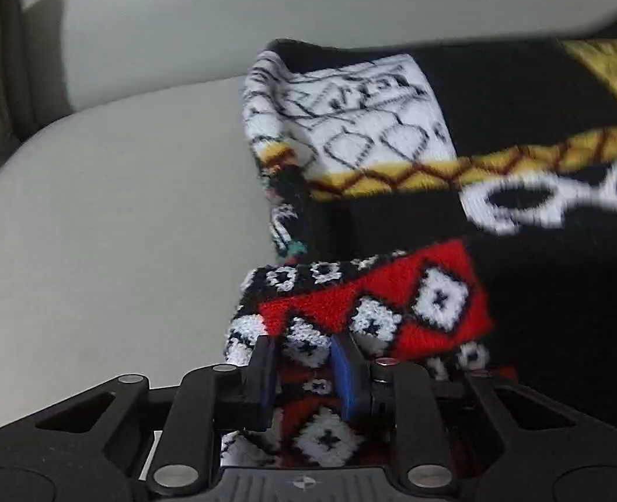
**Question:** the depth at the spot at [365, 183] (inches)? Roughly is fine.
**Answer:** about 11 inches

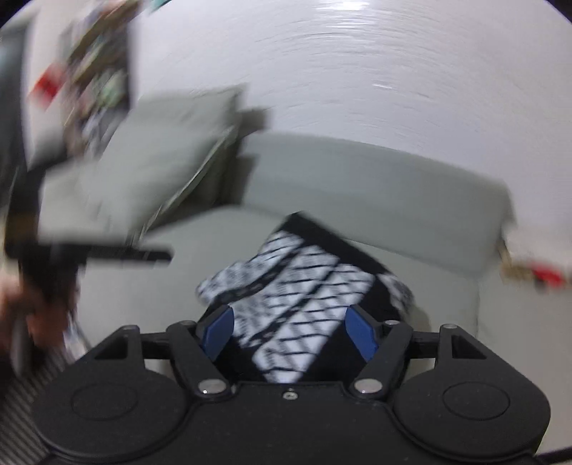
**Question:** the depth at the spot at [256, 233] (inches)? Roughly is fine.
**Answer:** about 28 inches

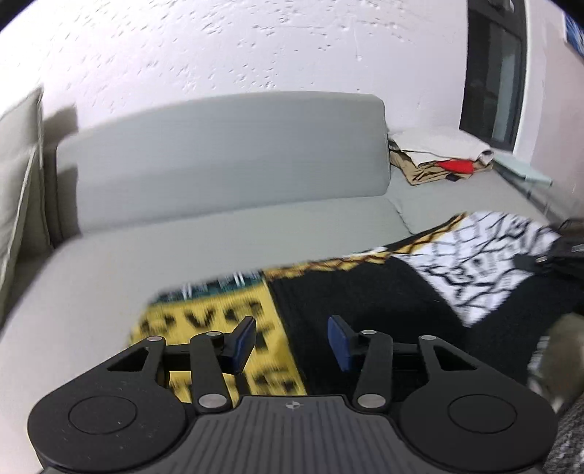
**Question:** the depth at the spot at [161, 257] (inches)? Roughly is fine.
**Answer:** about 17 inches

